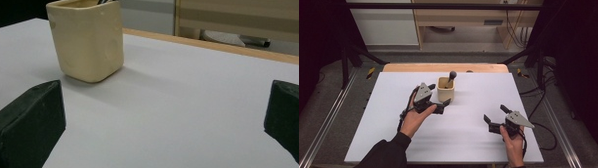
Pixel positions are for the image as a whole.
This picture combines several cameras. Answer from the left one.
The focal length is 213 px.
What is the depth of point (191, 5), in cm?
145.8
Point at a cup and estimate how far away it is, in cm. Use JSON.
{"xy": [87, 37], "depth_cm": 27.0}
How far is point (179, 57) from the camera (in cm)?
38.4
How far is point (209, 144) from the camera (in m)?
0.205
